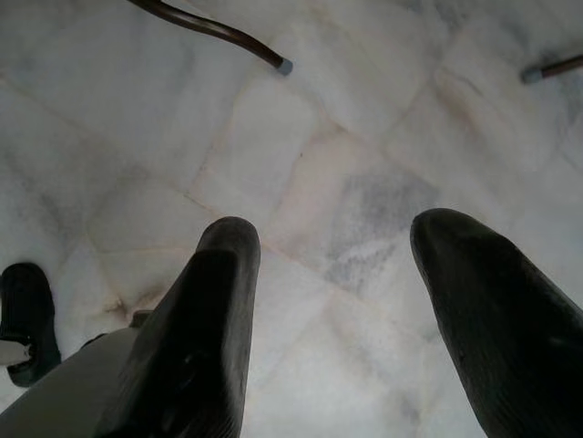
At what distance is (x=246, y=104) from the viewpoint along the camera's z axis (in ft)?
2.11

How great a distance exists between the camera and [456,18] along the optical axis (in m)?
0.70

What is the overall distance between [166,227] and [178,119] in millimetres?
186

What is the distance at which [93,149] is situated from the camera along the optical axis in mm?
614

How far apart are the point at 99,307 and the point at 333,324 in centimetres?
39.4

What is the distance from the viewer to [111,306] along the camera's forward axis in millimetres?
604

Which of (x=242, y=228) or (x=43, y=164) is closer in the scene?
(x=242, y=228)

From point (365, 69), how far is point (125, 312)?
59.6cm

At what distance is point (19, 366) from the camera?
0.55m

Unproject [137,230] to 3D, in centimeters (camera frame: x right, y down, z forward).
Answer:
(-26.3, 2.2, 61.4)

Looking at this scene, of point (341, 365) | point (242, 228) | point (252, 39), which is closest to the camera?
point (242, 228)

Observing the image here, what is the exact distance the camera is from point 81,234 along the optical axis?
1.985 feet

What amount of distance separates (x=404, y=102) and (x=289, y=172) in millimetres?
250

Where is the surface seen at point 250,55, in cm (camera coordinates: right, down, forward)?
(-7.7, -28.7, 64.5)

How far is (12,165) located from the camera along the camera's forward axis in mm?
601

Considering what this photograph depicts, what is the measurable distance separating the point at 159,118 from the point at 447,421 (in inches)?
28.94

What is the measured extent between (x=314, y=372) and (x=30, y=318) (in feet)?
1.51

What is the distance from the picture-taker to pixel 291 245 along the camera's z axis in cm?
64.0

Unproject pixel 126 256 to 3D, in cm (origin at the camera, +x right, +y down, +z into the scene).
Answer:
(-28.0, 6.6, 61.0)

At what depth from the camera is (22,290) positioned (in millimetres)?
568

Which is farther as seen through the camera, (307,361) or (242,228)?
(307,361)

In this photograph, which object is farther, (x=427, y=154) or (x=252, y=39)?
(x=427, y=154)

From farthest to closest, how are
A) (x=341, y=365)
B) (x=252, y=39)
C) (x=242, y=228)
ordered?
(x=341, y=365) → (x=252, y=39) → (x=242, y=228)
